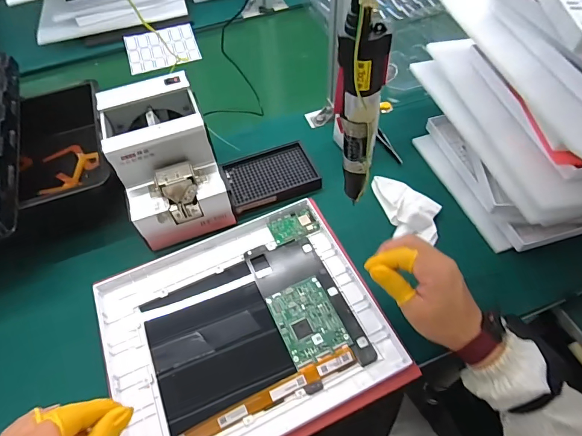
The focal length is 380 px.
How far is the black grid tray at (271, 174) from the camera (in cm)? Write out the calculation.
Edges: (227, 190), (312, 164)
True size: about 13.7 cm
Apparent size = sqrt((312 - 227)^2 + (190 - 164)^2) = 89 px
Distance = focal length * true size / apparent size = 380 * 13.7 / 89 = 58.5 cm
